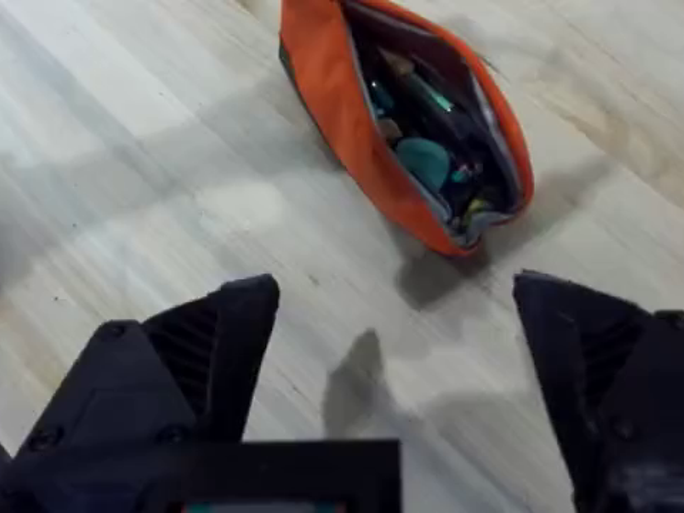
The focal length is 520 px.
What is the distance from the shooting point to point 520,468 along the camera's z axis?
331mm

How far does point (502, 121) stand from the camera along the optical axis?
11.16 inches

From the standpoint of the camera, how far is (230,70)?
42.7 cm

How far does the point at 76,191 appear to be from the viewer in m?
0.430

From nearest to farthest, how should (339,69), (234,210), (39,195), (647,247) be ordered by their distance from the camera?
(339,69)
(647,247)
(234,210)
(39,195)

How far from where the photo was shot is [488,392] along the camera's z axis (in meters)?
0.343

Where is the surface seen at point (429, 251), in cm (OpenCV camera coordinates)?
(6.3, -0.4, 36.9)

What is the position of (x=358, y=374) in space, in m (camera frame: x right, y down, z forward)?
(0.012, 0.081, 0.362)

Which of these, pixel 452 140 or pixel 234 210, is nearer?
pixel 452 140

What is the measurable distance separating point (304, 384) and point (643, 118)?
1.012 ft

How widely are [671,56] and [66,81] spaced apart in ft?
1.571

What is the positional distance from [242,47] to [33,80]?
18.0cm

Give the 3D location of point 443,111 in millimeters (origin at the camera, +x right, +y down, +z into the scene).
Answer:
(71, -101, 356)

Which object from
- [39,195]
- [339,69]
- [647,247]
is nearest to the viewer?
[339,69]

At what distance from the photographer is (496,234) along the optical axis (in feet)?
1.187

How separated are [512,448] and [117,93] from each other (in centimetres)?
40.5

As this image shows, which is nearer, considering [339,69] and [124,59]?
[339,69]

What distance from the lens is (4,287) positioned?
42.6 centimetres

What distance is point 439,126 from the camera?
0.352 m

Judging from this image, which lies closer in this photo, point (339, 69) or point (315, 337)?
point (339, 69)

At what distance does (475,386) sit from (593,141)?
7.68 inches

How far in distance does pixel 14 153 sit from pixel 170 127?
0.431ft

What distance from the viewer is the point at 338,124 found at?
1.076 feet
